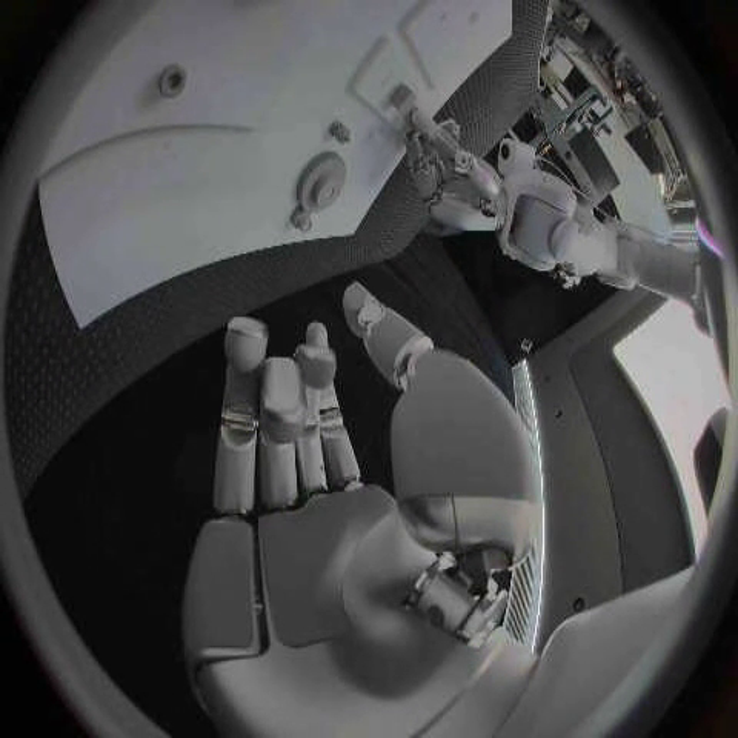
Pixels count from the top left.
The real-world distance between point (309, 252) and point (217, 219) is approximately 19.0 cm.
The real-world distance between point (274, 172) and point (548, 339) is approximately 382.6 cm.
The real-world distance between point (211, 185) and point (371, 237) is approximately 39.4 cm.
